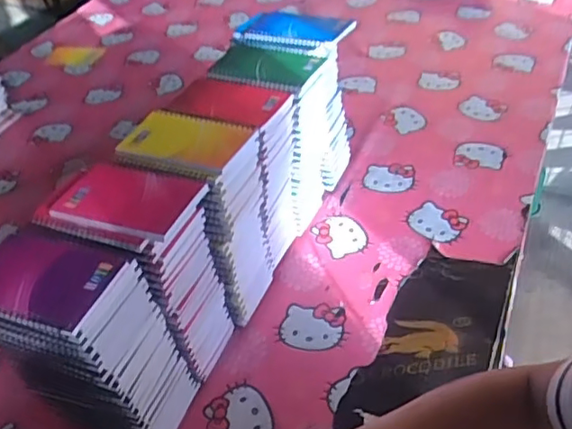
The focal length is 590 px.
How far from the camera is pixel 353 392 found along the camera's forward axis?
658 millimetres

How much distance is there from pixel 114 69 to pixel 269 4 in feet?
1.59

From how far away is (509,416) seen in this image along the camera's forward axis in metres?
0.40

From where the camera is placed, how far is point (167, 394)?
0.61 meters

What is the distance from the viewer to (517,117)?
111.0 cm

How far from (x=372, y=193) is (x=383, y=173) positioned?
0.176 feet

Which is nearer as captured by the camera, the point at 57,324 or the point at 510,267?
the point at 57,324

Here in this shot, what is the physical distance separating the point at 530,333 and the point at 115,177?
1.66 meters

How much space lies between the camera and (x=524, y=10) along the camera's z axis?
153.1cm

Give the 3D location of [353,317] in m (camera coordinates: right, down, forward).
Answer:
(0.087, 0.132, 0.744)

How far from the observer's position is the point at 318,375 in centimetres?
68.2

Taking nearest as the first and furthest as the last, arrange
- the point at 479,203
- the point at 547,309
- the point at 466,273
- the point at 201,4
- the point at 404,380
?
the point at 404,380, the point at 466,273, the point at 479,203, the point at 201,4, the point at 547,309

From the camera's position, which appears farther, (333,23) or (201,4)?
(201,4)

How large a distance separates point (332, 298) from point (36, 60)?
106.1 cm

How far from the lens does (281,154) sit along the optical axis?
0.73 meters

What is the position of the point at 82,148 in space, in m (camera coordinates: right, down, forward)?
(-0.388, -0.125, 1.129)

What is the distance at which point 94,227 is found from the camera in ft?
1.79

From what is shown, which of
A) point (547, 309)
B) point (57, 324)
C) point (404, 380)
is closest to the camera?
point (57, 324)

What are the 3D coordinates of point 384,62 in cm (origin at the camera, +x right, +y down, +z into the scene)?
(21.3, -32.7, 130.3)

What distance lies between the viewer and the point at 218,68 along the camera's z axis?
760mm

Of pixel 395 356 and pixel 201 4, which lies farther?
pixel 201 4

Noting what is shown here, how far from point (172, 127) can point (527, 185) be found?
1.889 feet

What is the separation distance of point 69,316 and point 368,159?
0.65 metres
